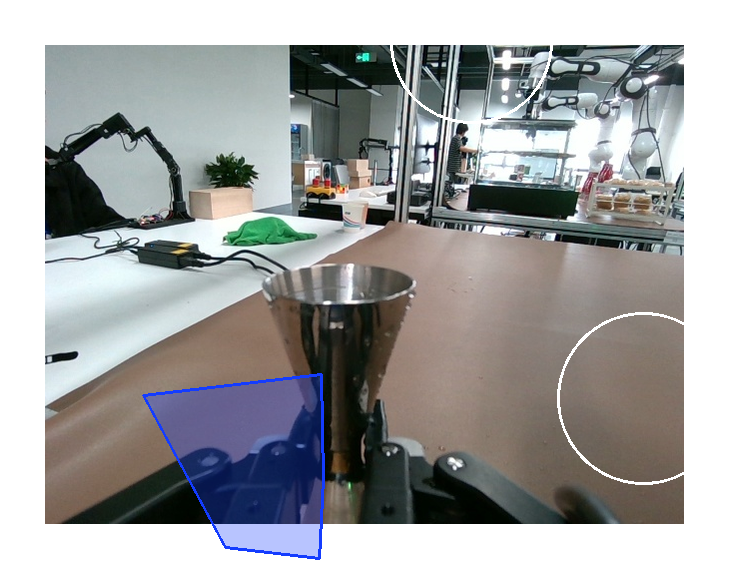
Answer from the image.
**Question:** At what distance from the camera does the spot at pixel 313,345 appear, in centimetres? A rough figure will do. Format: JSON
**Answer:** {"estimate_cm": 10}

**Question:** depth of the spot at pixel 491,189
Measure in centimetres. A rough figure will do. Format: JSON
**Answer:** {"estimate_cm": 190}

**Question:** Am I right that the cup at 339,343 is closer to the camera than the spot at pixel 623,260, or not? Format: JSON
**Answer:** {"estimate": true}

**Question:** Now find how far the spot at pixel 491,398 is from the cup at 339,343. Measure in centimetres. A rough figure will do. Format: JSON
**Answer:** {"estimate_cm": 33}

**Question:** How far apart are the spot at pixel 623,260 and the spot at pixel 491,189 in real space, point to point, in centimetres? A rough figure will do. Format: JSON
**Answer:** {"estimate_cm": 97}

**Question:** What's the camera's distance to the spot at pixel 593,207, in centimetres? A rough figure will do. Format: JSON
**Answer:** {"estimate_cm": 194}

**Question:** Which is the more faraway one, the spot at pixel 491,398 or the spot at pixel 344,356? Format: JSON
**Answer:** {"estimate": "spot at pixel 491,398"}

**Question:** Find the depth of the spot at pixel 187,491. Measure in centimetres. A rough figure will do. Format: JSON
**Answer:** {"estimate_cm": 10}

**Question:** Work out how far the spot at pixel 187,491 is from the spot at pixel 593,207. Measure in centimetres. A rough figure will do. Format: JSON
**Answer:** {"estimate_cm": 224}

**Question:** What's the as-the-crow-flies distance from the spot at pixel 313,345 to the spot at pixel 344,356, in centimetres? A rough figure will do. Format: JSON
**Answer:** {"estimate_cm": 1}

